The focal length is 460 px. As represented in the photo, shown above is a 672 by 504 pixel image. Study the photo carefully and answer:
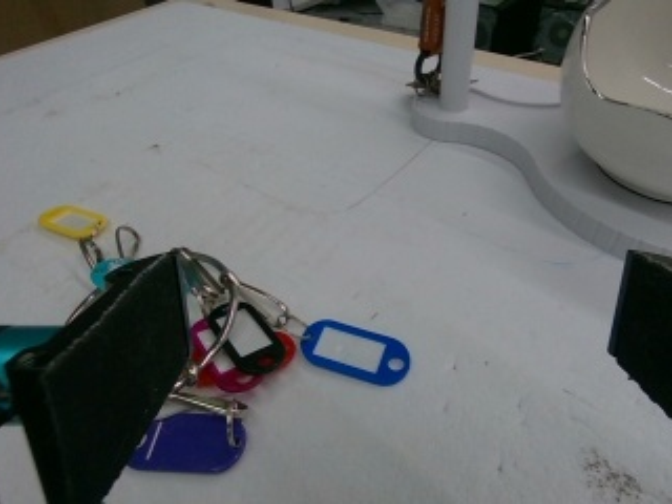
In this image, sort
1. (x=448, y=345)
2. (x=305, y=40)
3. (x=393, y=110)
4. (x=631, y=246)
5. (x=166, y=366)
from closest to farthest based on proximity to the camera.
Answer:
(x=166, y=366) < (x=448, y=345) < (x=631, y=246) < (x=393, y=110) < (x=305, y=40)

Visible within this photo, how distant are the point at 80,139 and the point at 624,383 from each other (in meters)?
0.383

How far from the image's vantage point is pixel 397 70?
1.322ft

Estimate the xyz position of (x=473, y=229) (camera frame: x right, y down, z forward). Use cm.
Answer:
(7.5, -1.2, 24.7)

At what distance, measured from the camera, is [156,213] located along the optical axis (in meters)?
0.278

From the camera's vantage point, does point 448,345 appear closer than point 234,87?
Yes

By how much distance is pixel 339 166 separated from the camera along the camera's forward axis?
29.9cm

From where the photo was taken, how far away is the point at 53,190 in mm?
306

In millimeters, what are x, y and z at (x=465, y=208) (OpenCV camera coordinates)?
(74, -25, 260)

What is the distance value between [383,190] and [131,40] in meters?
0.397

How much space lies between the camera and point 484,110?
1.022 ft

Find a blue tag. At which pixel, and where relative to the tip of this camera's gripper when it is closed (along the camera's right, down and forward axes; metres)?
(358, 351), offset (-0.003, 0.036, 0.083)

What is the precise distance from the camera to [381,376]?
7.31 inches

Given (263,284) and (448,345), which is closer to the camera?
(448,345)

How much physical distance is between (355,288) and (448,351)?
0.054 metres

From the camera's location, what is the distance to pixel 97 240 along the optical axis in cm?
26.4

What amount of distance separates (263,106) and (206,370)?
0.250 metres

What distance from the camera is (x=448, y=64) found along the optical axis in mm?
299
